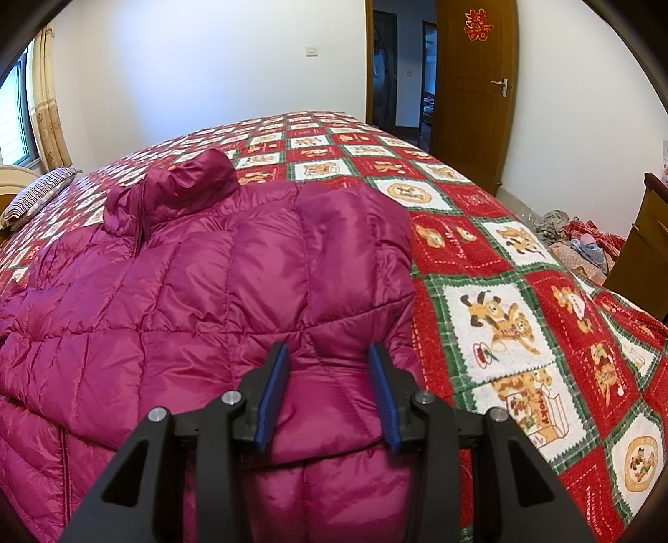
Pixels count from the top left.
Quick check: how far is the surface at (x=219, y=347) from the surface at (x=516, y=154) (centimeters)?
218.5 centimeters

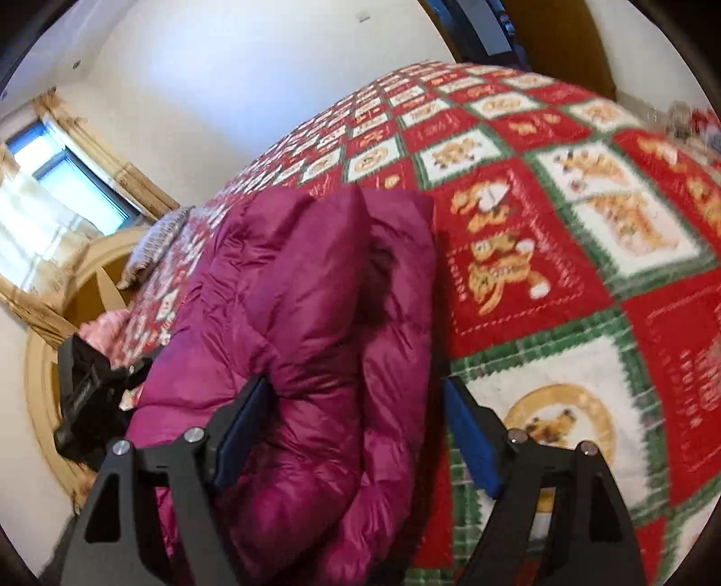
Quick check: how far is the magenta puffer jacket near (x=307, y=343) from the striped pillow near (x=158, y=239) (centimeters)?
166.3 centimeters

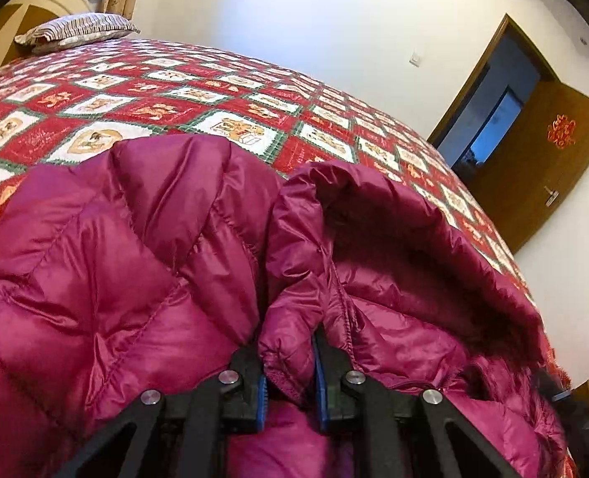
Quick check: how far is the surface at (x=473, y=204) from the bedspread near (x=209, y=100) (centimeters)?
59.8 centimeters

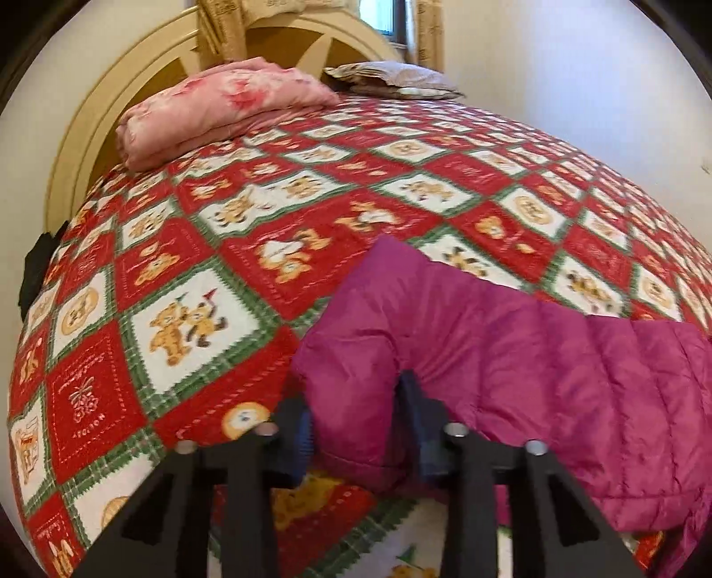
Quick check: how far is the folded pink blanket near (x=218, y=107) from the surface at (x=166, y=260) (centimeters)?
45.1 centimeters

